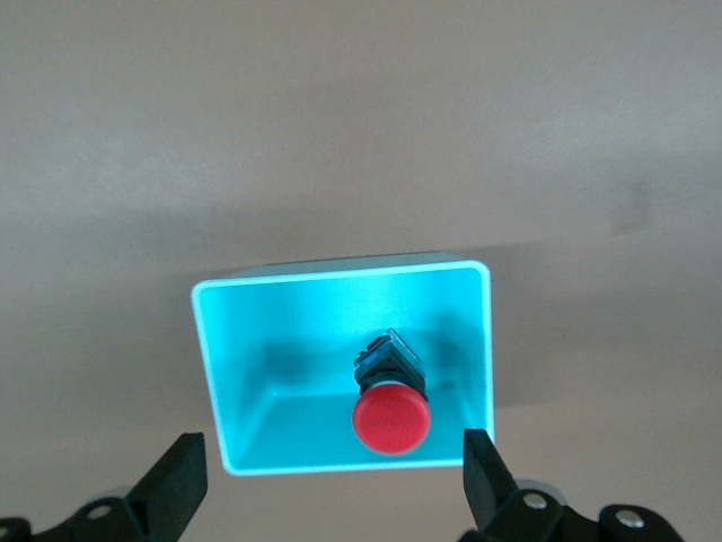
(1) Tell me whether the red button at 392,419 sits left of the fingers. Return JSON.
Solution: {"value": false}
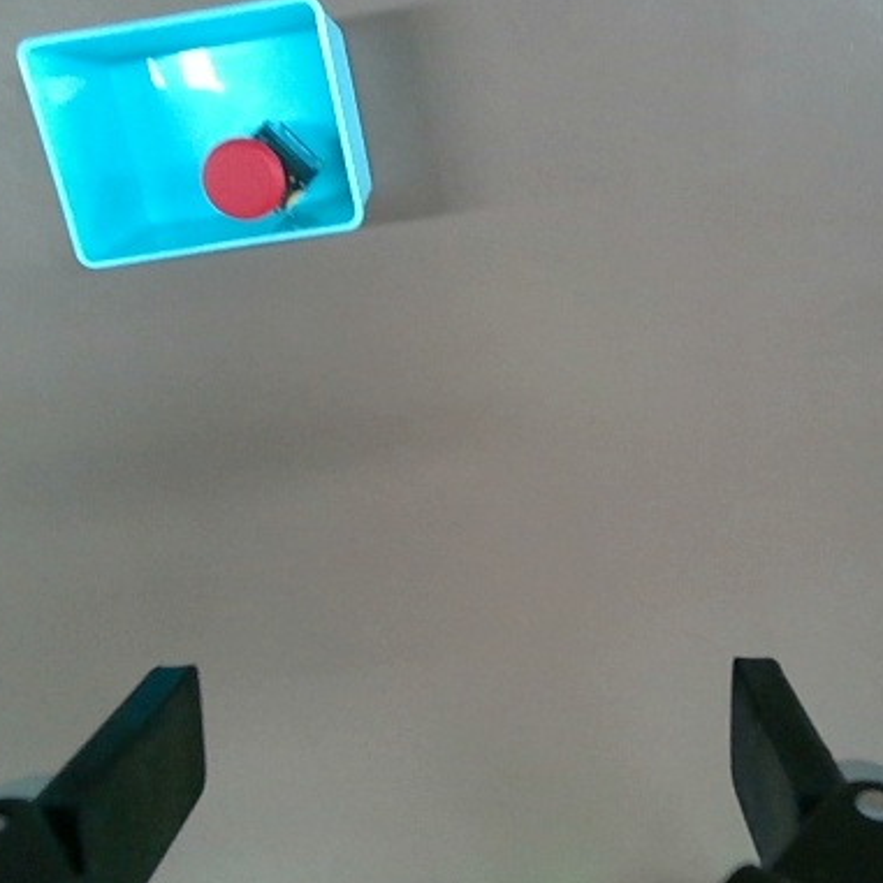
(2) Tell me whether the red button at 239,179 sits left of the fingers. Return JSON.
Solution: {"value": true}
